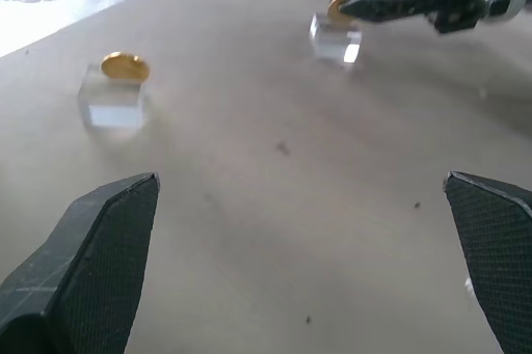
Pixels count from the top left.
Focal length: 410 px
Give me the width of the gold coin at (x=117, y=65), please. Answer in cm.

~1.4 cm

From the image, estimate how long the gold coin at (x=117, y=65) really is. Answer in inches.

~1.0 in

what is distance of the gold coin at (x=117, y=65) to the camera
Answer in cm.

~22.1 cm

